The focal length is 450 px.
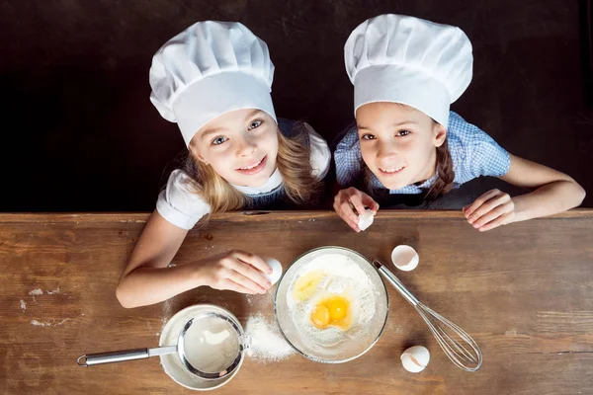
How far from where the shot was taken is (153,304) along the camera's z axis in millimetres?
1072

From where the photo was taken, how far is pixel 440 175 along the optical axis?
1268mm

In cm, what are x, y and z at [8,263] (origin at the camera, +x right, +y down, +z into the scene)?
(-71, 16, 111)

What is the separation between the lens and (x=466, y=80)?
110 centimetres

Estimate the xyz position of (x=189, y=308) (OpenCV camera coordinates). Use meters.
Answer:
(-0.25, 0.26, 1.04)

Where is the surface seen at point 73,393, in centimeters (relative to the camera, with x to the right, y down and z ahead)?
(-52, 46, 105)

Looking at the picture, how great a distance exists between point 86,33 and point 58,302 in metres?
1.32

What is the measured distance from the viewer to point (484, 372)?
1019 mm

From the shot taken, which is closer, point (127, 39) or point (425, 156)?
point (425, 156)

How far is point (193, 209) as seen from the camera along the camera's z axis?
3.77 ft

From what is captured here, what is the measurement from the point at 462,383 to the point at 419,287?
9.0 inches

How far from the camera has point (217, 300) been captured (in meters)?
1.07

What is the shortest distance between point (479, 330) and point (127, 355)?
0.81m

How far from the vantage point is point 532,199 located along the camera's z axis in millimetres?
1096

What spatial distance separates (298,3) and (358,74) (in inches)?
39.9

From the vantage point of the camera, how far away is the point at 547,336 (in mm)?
1035

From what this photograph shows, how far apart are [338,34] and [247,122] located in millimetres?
1043

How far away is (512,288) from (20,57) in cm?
207

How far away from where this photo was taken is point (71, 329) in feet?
3.52

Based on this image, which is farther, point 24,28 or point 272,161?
point 24,28

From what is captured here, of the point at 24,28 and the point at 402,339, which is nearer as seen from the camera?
the point at 402,339
